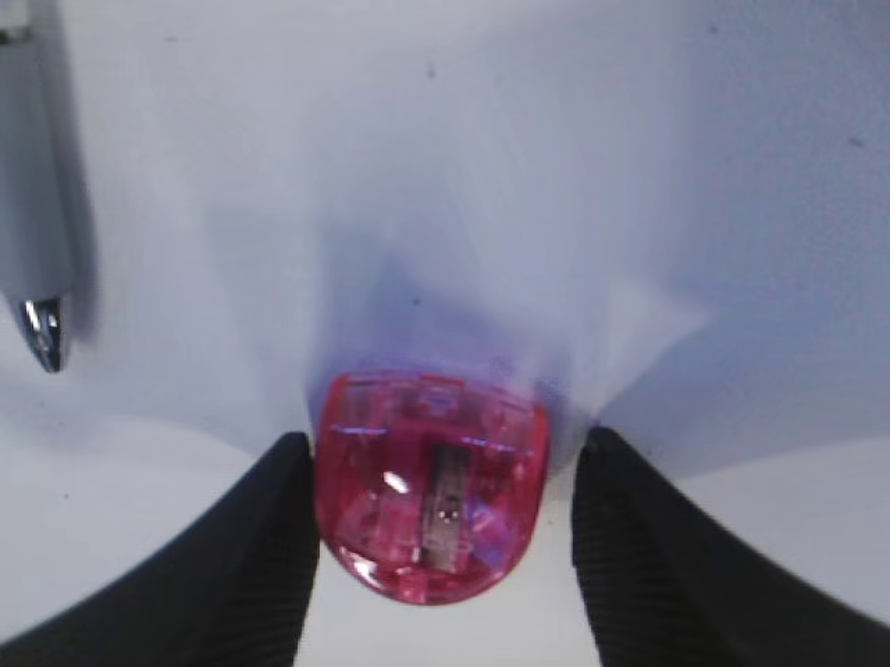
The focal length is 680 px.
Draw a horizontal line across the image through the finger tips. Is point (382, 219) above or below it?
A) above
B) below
A
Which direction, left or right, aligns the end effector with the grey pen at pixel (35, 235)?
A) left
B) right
A
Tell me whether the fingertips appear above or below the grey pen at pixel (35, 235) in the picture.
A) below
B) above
A
